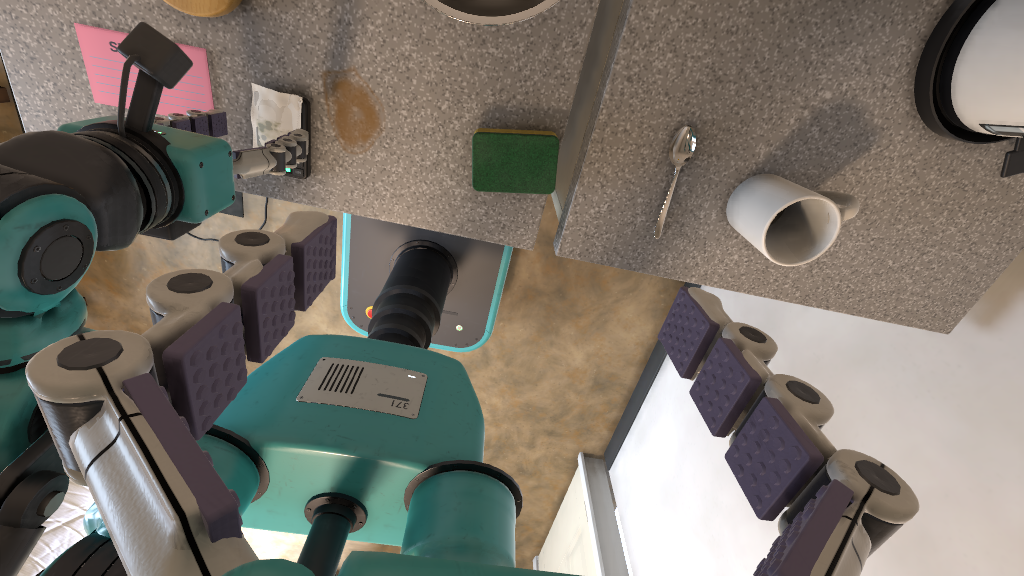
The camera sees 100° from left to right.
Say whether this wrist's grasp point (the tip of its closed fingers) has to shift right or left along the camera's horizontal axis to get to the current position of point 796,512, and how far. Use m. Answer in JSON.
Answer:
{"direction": "right", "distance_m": 0.063}

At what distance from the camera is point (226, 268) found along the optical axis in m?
0.11

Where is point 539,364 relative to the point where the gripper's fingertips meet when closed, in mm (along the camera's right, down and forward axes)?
(111, 308, 1579)

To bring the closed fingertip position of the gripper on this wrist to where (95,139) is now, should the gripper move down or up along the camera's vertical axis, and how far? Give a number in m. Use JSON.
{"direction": "up", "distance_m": 0.083}

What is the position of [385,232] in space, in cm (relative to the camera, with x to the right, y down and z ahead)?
(-34.9, -15.3, 119.5)

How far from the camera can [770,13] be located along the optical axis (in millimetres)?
440

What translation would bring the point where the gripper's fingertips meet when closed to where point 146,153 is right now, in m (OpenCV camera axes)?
(-0.225, -0.080, 0.118)

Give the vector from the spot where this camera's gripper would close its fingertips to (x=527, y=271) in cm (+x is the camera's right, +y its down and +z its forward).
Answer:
(5.5, -5.5, 137.5)

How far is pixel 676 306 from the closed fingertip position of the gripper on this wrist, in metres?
0.06

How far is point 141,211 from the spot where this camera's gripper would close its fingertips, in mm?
251

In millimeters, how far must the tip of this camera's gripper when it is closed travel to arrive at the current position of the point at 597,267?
1403

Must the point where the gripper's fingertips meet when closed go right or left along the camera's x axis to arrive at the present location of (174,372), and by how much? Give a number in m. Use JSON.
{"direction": "left", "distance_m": 0.059}

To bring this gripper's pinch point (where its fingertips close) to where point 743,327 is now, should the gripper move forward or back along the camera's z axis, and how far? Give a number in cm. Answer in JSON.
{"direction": "back", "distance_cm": 2.0}

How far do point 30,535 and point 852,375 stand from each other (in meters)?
1.11

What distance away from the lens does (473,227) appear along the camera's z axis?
551 millimetres

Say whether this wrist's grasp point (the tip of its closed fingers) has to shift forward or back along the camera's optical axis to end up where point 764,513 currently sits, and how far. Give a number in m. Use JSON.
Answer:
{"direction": "back", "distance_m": 0.052}

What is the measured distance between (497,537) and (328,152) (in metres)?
0.50

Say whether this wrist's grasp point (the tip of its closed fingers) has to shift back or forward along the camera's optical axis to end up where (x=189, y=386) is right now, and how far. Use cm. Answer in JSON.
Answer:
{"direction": "back", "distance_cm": 7.1}

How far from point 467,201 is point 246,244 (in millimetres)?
436

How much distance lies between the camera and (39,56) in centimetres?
45.5
